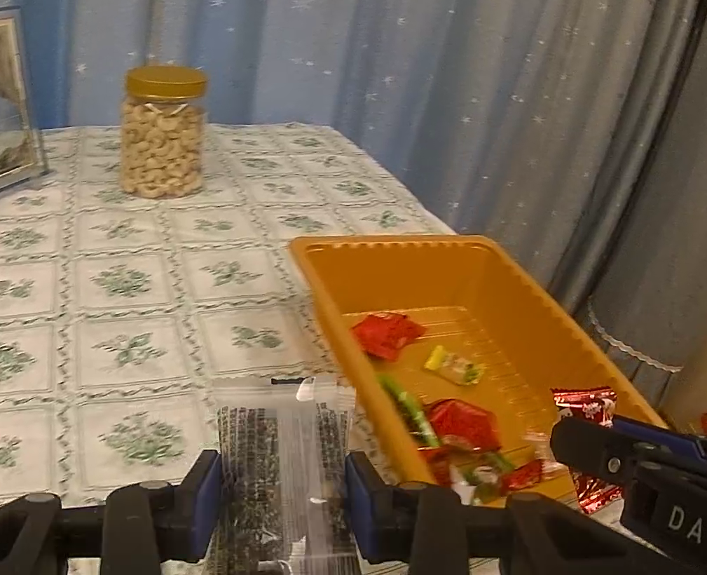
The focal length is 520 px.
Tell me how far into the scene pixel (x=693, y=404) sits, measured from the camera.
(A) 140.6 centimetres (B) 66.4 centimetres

A

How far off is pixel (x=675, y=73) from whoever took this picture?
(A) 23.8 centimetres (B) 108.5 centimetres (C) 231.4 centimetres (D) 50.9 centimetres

B

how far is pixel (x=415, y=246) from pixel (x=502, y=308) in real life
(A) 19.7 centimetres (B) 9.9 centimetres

B

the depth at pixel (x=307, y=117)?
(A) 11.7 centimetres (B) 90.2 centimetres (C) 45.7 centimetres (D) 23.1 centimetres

B

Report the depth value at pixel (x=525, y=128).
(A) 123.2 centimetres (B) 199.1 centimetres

A

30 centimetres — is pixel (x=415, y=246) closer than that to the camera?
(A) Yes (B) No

B

